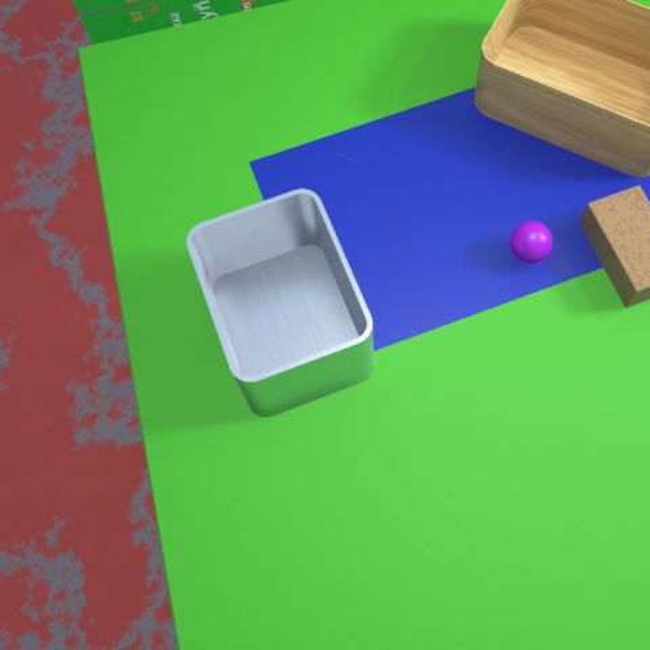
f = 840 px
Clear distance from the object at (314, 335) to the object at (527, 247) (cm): 16.0 cm
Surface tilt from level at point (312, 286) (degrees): 0 degrees
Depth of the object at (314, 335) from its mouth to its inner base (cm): 9.5 cm
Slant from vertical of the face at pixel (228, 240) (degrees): 0 degrees
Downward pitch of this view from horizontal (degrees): 67 degrees
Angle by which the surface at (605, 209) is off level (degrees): 0 degrees
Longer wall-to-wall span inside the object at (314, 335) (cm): 14.5 cm
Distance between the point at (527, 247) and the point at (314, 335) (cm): 21.3 cm
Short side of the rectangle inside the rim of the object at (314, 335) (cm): 11.2 cm
